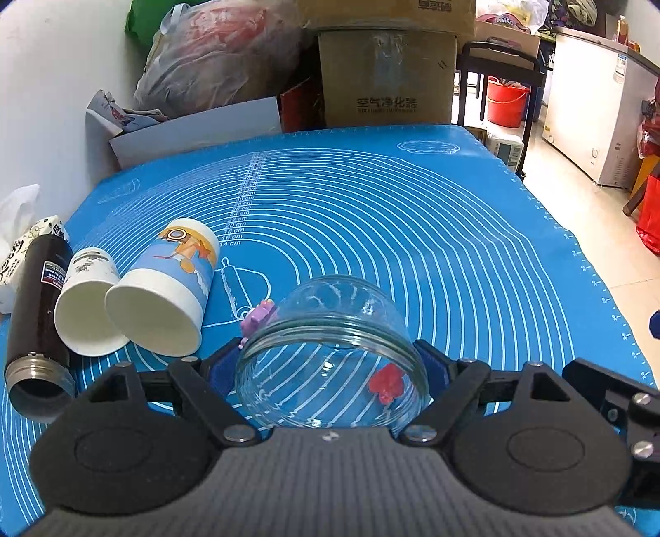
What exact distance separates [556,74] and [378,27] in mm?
1908

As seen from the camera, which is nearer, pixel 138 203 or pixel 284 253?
pixel 284 253

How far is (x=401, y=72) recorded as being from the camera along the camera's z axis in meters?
0.46

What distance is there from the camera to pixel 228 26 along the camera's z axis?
412 millimetres

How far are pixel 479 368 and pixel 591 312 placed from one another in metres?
0.19

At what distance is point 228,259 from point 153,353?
0.11m

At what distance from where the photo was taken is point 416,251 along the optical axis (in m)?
0.25

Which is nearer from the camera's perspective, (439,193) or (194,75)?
(439,193)

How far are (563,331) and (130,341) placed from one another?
0.34 metres

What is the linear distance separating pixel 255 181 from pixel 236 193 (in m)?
0.03

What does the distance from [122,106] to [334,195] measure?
1.978 feet

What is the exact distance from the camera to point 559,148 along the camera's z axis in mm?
1480

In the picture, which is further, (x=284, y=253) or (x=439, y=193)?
(x=439, y=193)

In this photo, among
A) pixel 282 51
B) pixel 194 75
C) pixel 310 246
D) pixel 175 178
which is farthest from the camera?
pixel 282 51

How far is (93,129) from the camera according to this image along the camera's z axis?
438 mm

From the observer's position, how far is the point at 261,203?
1.069 ft

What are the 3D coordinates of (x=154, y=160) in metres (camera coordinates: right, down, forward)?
(-0.338, -0.206, 0.493)

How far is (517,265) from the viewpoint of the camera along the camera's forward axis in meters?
0.23

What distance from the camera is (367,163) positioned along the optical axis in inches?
14.72

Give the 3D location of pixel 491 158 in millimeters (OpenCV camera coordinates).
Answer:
(228, -156, 376)

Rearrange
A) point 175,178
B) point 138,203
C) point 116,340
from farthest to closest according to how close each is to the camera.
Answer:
point 175,178
point 138,203
point 116,340

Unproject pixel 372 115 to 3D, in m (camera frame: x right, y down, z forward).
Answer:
(0.076, -0.283, 0.519)

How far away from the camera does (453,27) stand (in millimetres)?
325
